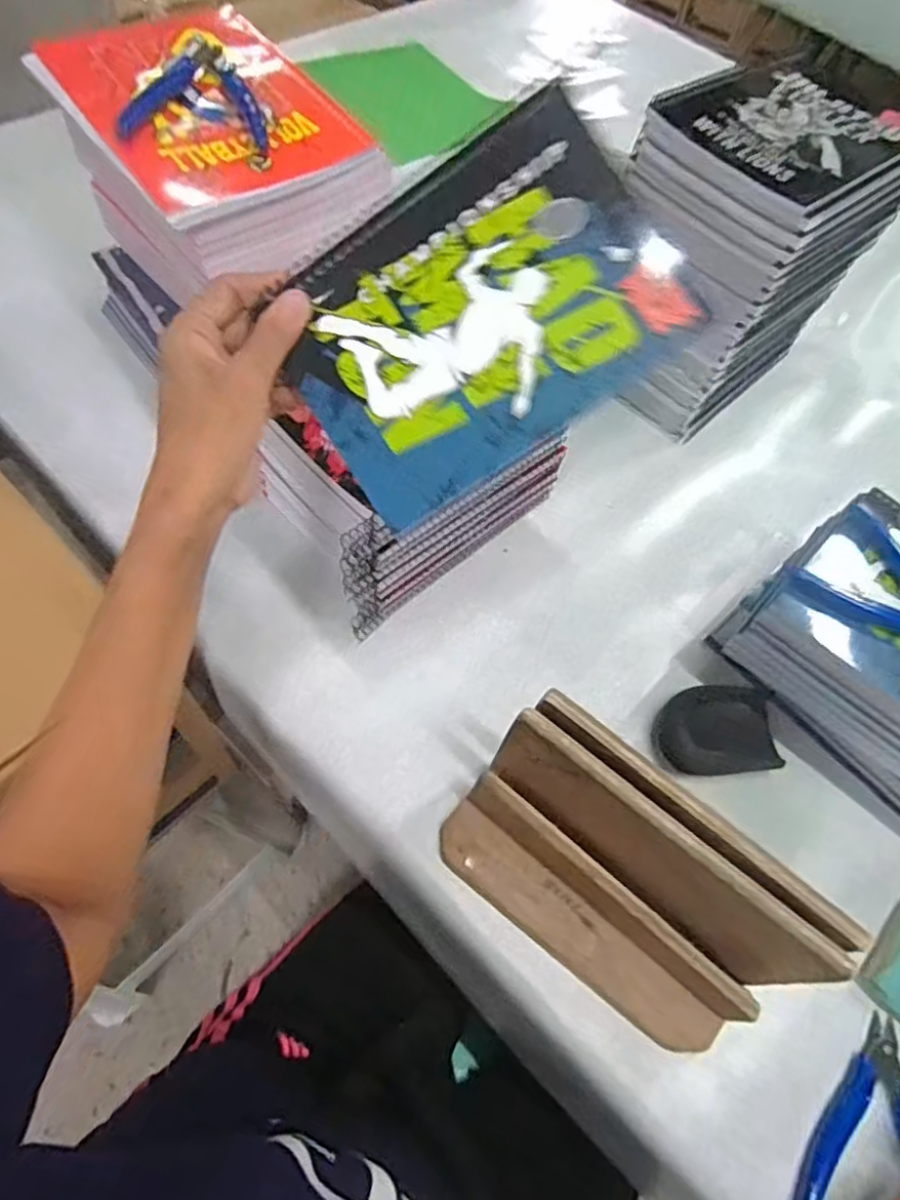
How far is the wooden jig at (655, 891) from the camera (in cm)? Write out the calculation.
Opposite edges: (514, 718), (850, 980)
Real size ≈ 25.1 cm
Size in pixels = √((850 - 514)² + (980 - 718)²) = 426 px
Focal length ≈ 660 px
Depth = focal length × real size / size in pixels = 660 × 25.1 / 426 = 38.9 cm
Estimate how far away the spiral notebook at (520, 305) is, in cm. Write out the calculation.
Opposite edges: (313, 416), (634, 197)
Real size ≈ 19.8 cm
Size in pixels = √((634 - 313)² + (416 - 197)²) = 389 px
Depth = focal length × real size / size in pixels = 660 × 19.8 / 389 = 33.6 cm
